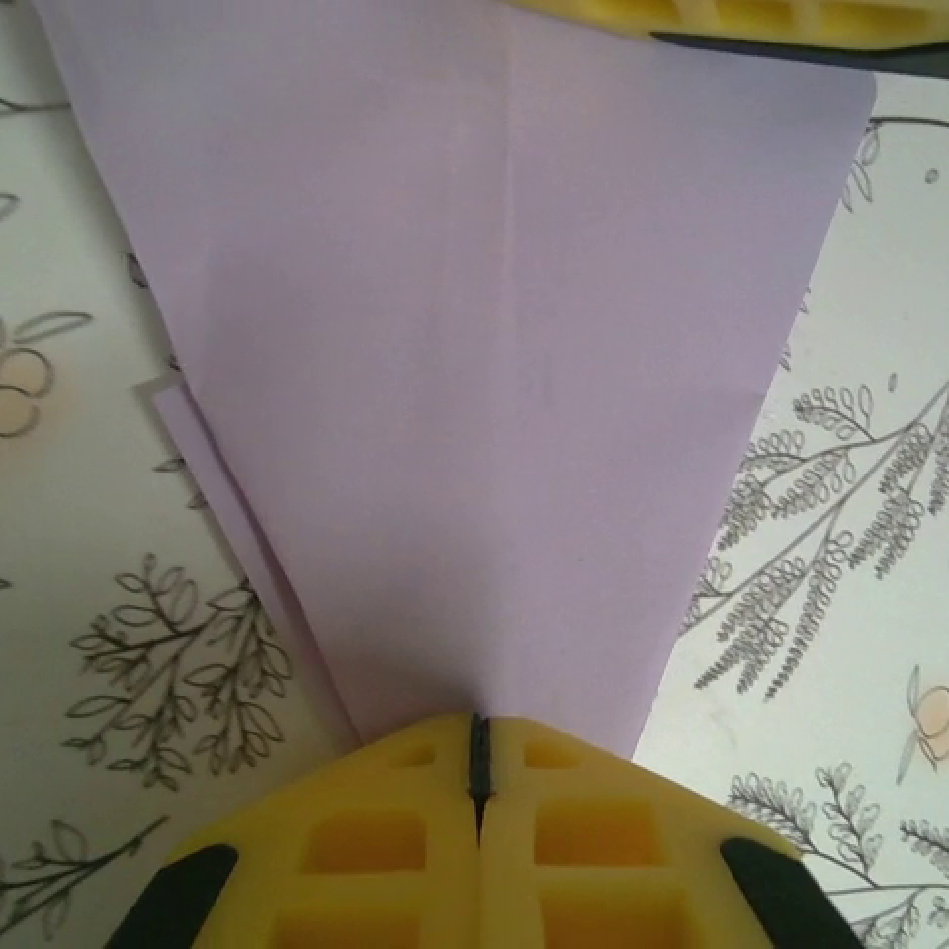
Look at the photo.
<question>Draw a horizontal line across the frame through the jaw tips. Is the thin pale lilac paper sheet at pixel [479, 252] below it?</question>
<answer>No</answer>
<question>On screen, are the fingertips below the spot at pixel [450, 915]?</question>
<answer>No</answer>
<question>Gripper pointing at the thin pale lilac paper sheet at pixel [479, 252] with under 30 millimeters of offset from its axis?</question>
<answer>No</answer>
